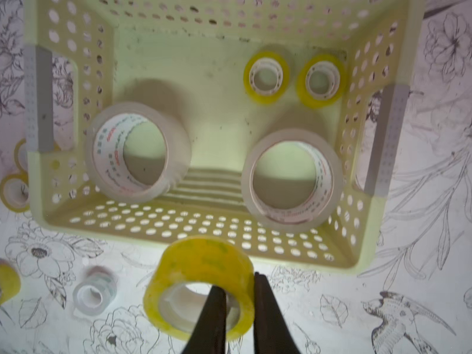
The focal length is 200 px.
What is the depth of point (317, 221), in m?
0.198
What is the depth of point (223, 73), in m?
0.228
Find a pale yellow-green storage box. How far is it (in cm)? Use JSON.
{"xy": [165, 54], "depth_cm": 22.9}
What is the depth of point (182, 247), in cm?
8.2
